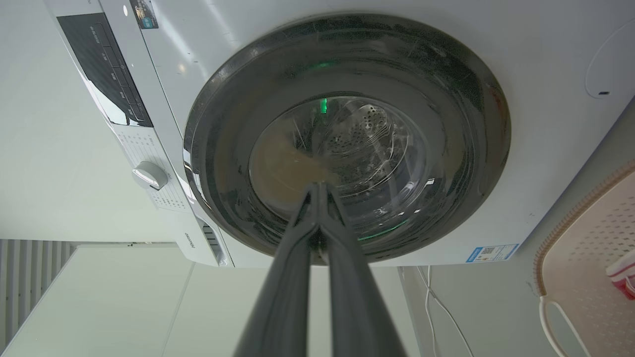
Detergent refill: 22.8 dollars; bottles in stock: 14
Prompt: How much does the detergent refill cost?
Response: The detergent refill costs 22.8 dollars.

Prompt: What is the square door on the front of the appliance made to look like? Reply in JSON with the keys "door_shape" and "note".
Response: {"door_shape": "round", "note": "The door is not square; it is round, with a dark, glossy rim."}

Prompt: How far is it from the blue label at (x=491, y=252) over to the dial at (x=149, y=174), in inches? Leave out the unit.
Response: 29.5

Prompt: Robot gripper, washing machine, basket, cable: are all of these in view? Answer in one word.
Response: Yes

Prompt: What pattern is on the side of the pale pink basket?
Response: It is covered in rows of small holes.

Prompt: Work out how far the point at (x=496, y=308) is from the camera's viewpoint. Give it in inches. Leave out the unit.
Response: 27.3

